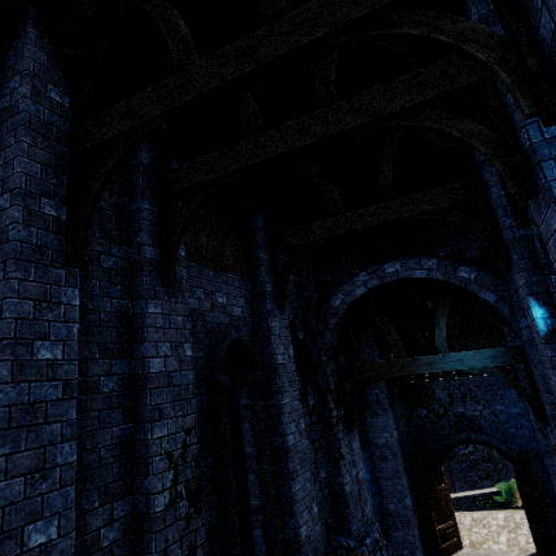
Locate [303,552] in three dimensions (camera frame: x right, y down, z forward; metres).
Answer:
(0.36, 4.73, 8.05)

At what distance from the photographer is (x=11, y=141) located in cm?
400

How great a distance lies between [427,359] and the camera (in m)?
11.4

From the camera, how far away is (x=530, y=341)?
9.62m

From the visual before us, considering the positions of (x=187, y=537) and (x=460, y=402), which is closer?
(x=187, y=537)

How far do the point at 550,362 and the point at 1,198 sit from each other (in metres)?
7.78

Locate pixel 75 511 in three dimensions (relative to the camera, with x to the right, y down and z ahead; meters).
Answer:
(-2.05, 2.30, 4.25)

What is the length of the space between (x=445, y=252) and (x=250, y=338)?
18.4 ft

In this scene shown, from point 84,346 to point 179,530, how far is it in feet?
8.04

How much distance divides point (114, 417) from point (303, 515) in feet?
16.2

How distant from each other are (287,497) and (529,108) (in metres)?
7.60

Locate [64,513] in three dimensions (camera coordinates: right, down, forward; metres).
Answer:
(-1.95, 2.10, 3.82)

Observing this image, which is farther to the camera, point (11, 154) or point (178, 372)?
point (178, 372)

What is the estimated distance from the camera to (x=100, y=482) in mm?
4578

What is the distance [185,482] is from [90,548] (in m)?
1.33

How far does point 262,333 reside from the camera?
29.0ft

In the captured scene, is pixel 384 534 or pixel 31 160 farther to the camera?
pixel 384 534

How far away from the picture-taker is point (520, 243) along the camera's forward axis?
7.24 m

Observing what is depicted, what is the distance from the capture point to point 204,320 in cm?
702

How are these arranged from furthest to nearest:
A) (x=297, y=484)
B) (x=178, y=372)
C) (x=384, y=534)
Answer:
(x=384, y=534)
(x=297, y=484)
(x=178, y=372)

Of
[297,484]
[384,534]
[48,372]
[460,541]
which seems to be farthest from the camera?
[460,541]

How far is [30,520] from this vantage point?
3.52 meters

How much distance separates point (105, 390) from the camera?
15.9 feet
